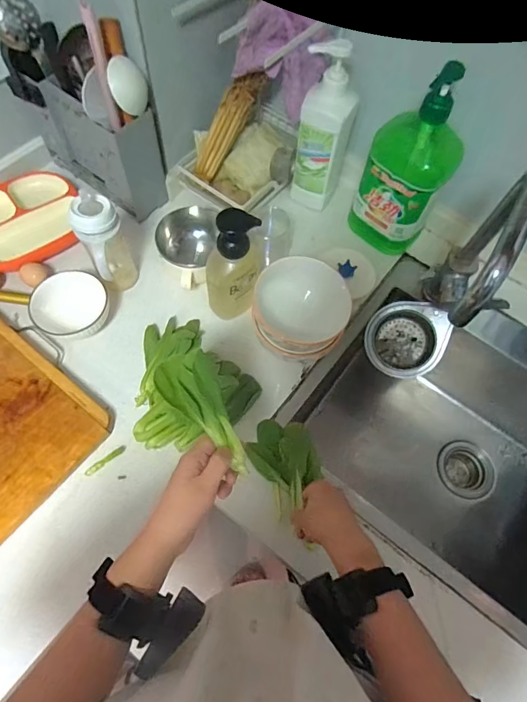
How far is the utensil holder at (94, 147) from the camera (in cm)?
74.6
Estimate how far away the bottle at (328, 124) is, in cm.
71.0
